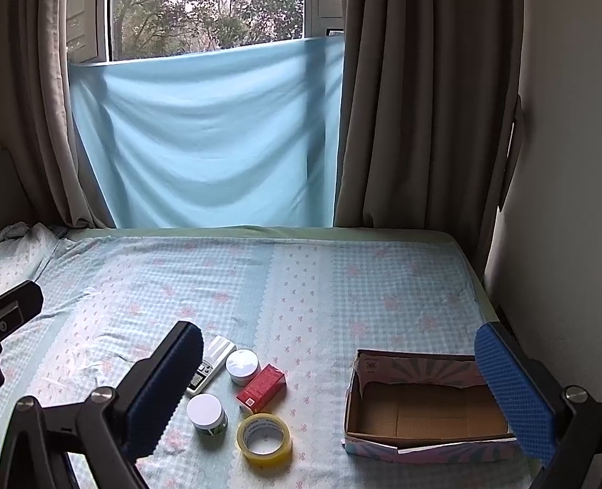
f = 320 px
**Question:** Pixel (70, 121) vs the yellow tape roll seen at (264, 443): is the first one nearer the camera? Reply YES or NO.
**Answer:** NO.

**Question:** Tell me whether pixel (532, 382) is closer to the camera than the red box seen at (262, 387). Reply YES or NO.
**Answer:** YES.

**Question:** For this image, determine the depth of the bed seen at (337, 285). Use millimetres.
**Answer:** Around 848 mm.

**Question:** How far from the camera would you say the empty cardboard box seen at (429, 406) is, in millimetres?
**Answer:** Maybe 531 mm.

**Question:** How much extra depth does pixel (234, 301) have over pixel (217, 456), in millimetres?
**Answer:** 337 mm.

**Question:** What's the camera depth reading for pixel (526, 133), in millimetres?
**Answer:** Somewhere near 745 mm.

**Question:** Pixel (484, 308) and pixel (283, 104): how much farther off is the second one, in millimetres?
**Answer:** Something like 354 mm.

